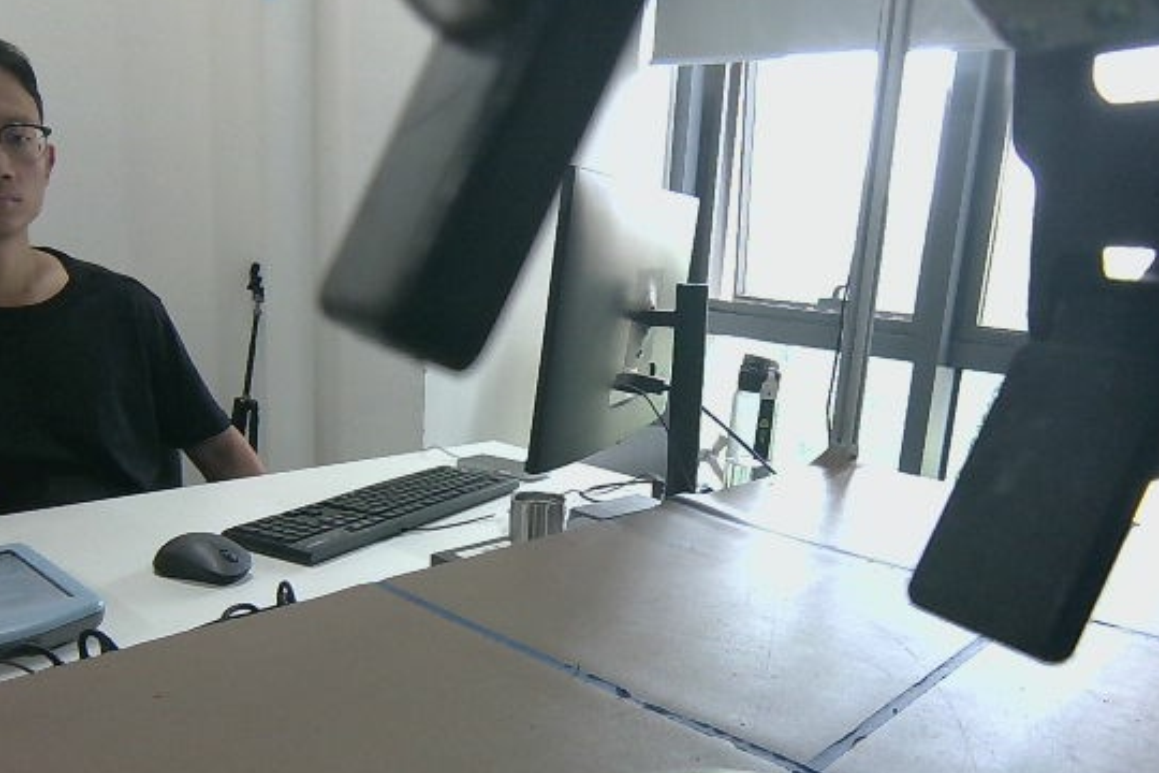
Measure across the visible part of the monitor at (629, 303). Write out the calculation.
Actual size ≈ 31.4 cm
Endpoints: (613, 447), (643, 186)
Size in the image = sqrt((643 - 613)^2 + (447 - 186)^2) = 263 px
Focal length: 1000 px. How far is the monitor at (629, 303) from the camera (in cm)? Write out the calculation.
Distance from the camera = focal length * actual size / size in the image = 1000 * 31.4 / 263 = 119.4 cm
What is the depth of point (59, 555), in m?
1.101
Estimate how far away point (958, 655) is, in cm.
75.1
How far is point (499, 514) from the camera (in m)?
1.376
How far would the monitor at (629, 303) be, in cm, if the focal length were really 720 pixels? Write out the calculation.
Distance from the camera = focal length * actual size / size in the image = 720 * 31.4 / 263 = 86.0 cm
